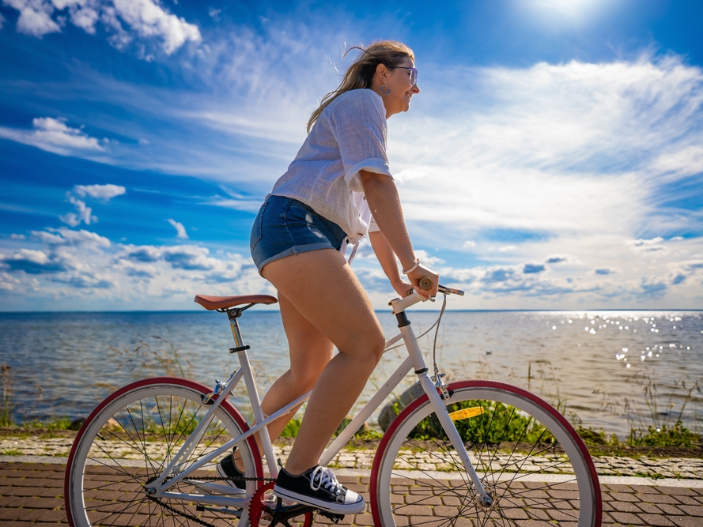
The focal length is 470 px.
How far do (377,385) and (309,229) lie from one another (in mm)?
4935

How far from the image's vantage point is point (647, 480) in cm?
323

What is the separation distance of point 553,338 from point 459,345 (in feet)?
33.3

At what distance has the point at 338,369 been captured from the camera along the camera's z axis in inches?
71.6

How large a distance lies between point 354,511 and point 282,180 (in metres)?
1.36

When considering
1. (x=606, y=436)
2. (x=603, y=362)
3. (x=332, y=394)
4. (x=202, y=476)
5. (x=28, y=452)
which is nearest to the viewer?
(x=332, y=394)

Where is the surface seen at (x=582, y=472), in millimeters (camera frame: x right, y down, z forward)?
(907, 824, 1868)

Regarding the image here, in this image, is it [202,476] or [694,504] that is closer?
[202,476]

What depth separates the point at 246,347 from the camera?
2.13 metres

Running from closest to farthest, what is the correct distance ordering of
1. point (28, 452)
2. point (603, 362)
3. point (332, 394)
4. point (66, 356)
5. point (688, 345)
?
1. point (332, 394)
2. point (28, 452)
3. point (603, 362)
4. point (66, 356)
5. point (688, 345)

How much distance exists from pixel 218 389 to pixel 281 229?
0.82 m

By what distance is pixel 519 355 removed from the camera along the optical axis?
14.5m

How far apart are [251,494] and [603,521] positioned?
193cm

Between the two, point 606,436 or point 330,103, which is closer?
point 330,103

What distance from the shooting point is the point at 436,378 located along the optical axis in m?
2.02

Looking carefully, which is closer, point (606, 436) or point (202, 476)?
point (202, 476)

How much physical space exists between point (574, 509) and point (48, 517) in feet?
9.81

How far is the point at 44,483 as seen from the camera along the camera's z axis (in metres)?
3.12

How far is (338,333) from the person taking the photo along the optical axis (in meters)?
1.81

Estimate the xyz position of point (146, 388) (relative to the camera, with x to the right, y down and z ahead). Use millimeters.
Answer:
(-938, 571, 2115)

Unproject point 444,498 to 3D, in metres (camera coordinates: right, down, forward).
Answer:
(0.56, 1.41, 2.83)

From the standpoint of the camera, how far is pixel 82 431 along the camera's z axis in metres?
2.11

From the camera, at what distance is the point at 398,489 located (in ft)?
10.0
